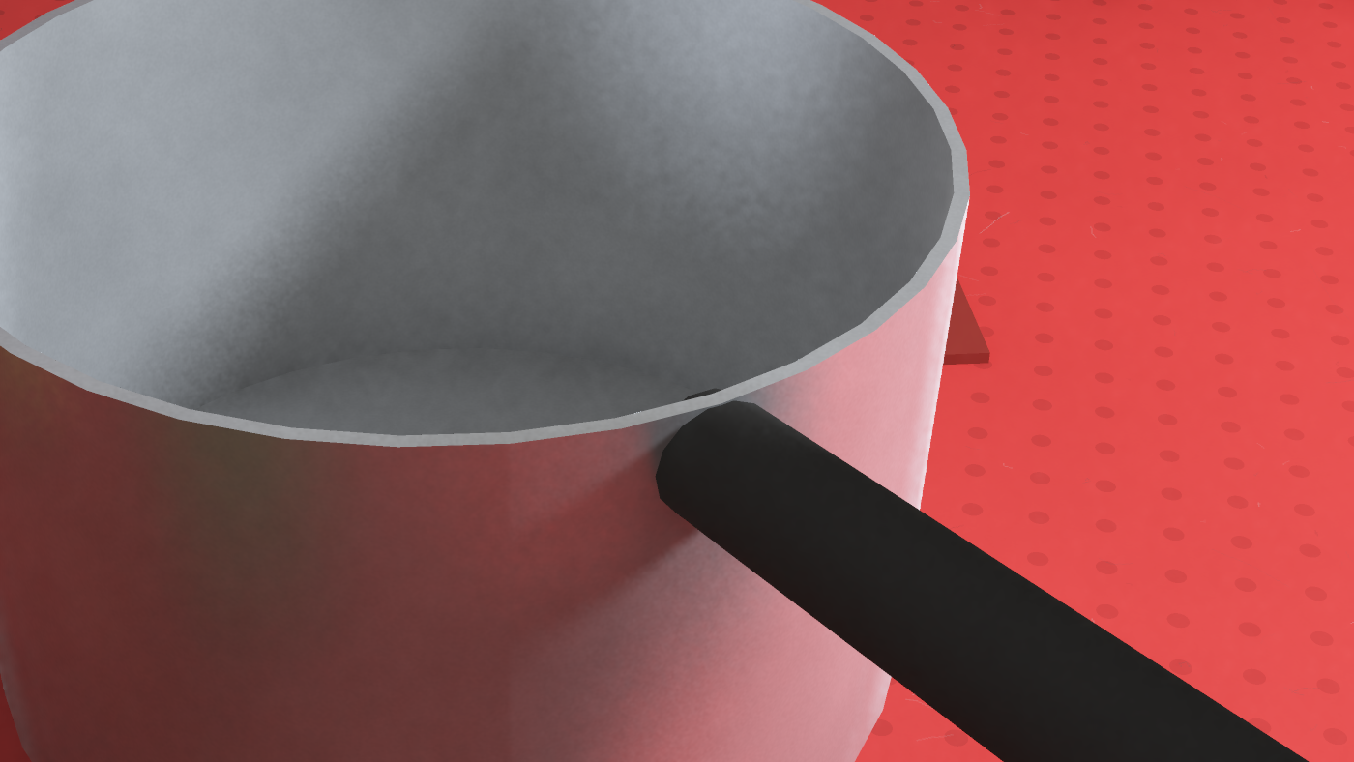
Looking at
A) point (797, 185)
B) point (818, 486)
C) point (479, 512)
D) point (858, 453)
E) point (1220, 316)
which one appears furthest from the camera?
point (1220, 316)

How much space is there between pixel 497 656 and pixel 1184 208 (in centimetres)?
34.2

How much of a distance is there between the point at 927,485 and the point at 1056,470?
0.03 metres

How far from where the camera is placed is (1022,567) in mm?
497

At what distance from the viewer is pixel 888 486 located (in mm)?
399

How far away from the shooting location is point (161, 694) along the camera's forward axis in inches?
14.86

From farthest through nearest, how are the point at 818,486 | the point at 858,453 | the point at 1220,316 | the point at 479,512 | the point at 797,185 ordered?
the point at 1220,316
the point at 797,185
the point at 858,453
the point at 479,512
the point at 818,486

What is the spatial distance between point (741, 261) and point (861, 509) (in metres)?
0.21

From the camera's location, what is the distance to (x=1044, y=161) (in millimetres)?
657

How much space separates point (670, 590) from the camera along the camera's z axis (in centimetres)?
36.4

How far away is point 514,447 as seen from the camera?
33.5 cm

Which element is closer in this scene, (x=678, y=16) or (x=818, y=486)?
(x=818, y=486)

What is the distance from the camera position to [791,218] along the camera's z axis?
1.631ft

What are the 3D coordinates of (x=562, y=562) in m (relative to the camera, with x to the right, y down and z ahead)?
(-0.019, 0.029, 0.352)

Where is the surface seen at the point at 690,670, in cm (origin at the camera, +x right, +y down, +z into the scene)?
(0.2, 5.0, 37.8)

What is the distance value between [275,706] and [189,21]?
0.18m

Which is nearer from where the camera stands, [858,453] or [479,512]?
[479,512]

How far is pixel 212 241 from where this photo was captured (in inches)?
20.13

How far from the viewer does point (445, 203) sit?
0.53m

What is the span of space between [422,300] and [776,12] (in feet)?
0.41

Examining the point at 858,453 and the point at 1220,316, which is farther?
the point at 1220,316

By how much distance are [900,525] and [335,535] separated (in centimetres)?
9.3

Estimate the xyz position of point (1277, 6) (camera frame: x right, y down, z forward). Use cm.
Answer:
(20.9, -13.0, 75.6)
